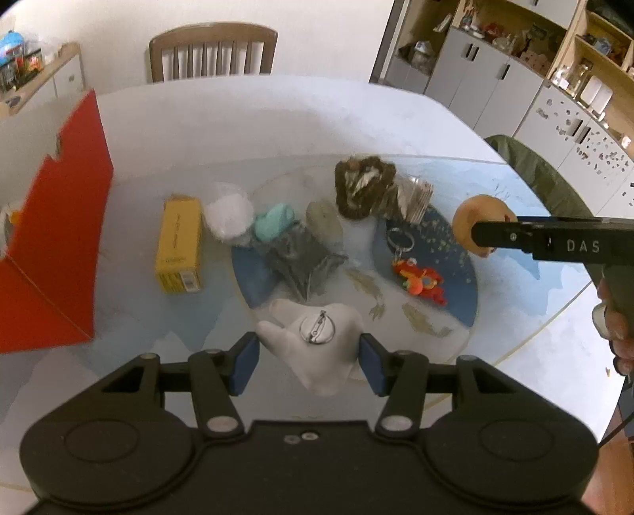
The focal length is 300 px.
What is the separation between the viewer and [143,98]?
1.205 ft

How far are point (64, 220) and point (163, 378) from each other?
0.495 feet

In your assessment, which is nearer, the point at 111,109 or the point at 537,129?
the point at 111,109

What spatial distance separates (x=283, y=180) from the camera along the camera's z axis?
0.974ft

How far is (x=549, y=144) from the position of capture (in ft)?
4.256

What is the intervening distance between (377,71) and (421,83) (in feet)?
2.053

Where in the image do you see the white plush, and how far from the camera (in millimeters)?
[317, 349], 139 millimeters

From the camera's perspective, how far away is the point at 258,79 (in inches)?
17.72

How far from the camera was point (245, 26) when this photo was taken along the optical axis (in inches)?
28.23

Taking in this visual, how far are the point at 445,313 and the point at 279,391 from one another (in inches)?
6.15

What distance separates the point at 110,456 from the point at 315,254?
19.3 centimetres

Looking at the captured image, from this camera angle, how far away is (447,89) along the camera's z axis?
191.6 centimetres

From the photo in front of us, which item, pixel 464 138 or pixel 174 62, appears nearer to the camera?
pixel 464 138

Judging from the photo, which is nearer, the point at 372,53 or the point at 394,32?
the point at 372,53

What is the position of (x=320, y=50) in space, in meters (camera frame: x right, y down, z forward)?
(0.039, -0.927, 0.993)

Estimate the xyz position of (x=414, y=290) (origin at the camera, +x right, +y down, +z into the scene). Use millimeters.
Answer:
(85, 17, 235)

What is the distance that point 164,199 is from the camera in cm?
25.3

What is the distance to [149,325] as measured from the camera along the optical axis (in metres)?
0.186
